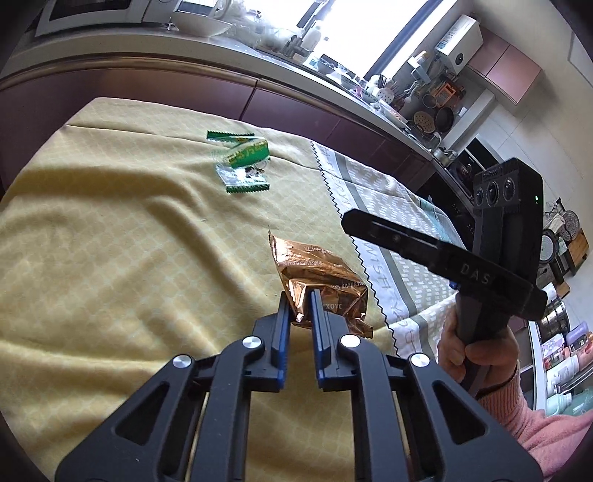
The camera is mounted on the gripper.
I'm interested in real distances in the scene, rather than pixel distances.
| direct distance pixel (411,60)–pixel (217,284) | 1.827 m. |
| camera range to pixel (312,298) | 0.113 m. |
| depth reading for pixel (276,73) | 0.453 m. |
| further back: pixel (328,203) or pixel (411,60) | Pixel (411,60). |
| pixel (217,284) depth from viewpoint | 0.146 m. |
